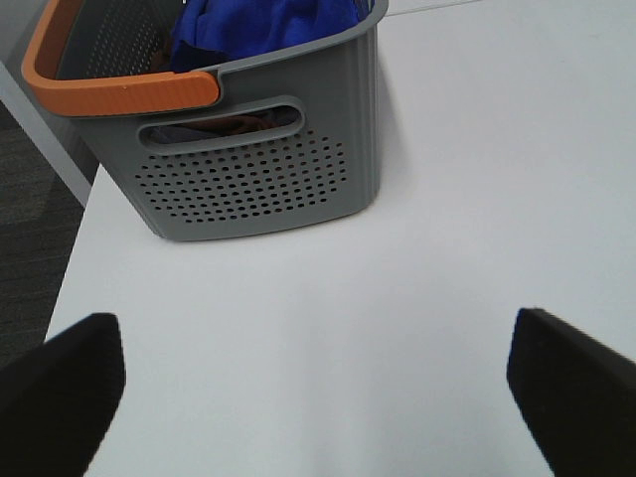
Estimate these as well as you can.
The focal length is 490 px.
Projected onto the approach axis, the distance from the fingertips to the basket seen at <258, 179> comes to 28.7 cm.
In the wrist camera view, aligning the jaws with the orange handle seen at <109, 94> takes a move of 13.0 cm to the left and 3.3 cm up.
To reach the basket seen at <258, 179>, the hand has to go left.
Looking down the gripper's axis, the fingertips are behind the orange handle seen at <109, 94> by 22.7 cm.
